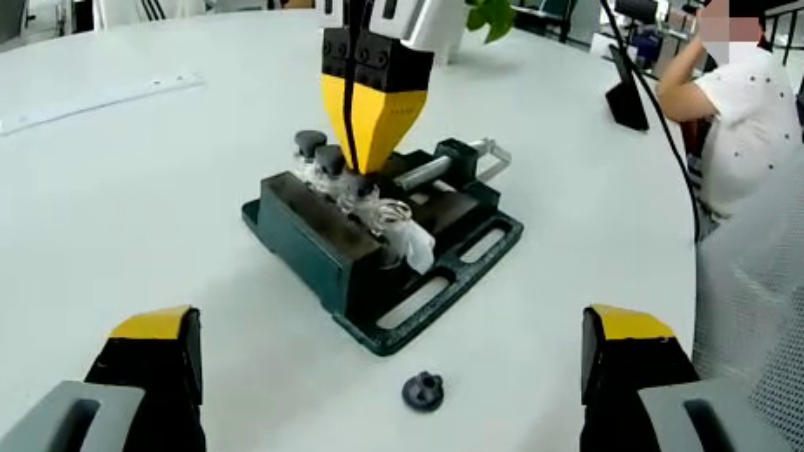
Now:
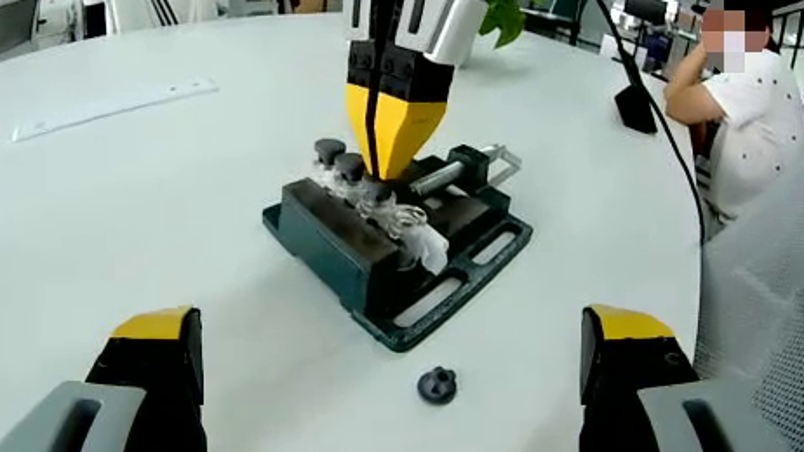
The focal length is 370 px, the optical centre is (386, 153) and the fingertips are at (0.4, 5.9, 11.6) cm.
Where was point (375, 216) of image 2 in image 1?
[356, 211]
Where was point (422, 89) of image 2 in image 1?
[399, 78]
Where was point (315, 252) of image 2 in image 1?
[294, 250]
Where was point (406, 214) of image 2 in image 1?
[389, 209]
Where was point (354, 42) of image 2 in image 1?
[327, 30]
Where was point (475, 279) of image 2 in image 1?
[464, 278]
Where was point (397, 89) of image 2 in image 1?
[373, 78]
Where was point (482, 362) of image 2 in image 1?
[472, 366]
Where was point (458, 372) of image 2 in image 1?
[445, 377]
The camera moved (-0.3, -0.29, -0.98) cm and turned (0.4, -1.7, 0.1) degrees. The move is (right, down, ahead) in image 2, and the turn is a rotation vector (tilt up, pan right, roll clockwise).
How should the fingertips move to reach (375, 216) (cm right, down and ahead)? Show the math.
In image 1: (356, 211)
Lens distortion: small
With the camera's turn undone = (356, 211) rotated by (-0.4, 1.7, -0.1) degrees = (367, 214)
Parallax in x = 367 - 375 = -8 px, too small to triangulate
Depth by eye: about 19.2 cm
Right of the camera = (x - centre x) * depth / focal length = (375 - 386) * 19.2 / 370 = -0.6 cm
Down from the camera = (y - centre y) * depth / focal length = (216 - 153) * 19.2 / 370 = 3.3 cm
Offset = (right, down, depth) - fingertips = (-0.6, 3.3, 19.2) - (0.4, 5.9, 11.6) = (-1.0, -2.6, 7.6) cm
Between the fingers? no
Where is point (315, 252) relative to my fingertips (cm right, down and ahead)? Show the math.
In image 1: (294, 250)
Lens distortion: small
With the camera's turn undone = (294, 250) rotated by (-0.4, 1.7, -0.1) degrees = (306, 252)
Parallax in x = 306 - 315 = -9 px, too small to triangulate
Depth by eye: about 19.6 cm
Right of the camera: about -3.9 cm
Down from the camera: about 5.5 cm
Offset = (right, down, depth) - fingertips = (-3.9, 5.5, 19.6) - (0.4, 5.9, 11.6) = (-4.3, -0.4, 8.0) cm
Between the fingers? no
